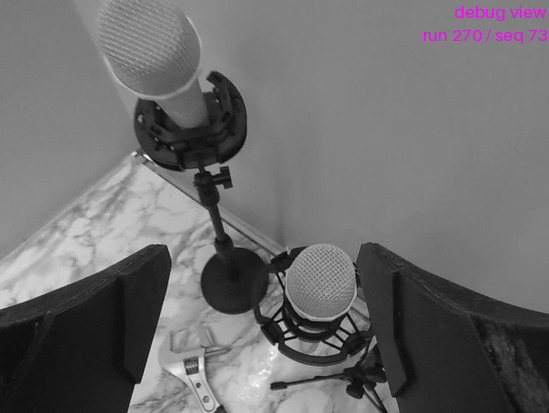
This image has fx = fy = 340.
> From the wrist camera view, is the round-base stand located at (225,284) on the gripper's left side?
Yes.
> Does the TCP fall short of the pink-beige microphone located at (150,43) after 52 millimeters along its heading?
Yes.
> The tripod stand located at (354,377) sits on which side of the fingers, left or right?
right
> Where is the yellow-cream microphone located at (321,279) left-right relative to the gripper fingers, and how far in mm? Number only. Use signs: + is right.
34
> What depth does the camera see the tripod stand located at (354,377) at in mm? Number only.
422
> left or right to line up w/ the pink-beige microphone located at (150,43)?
left
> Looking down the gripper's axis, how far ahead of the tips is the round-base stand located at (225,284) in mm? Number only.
170
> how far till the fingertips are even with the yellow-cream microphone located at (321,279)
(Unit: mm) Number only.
21
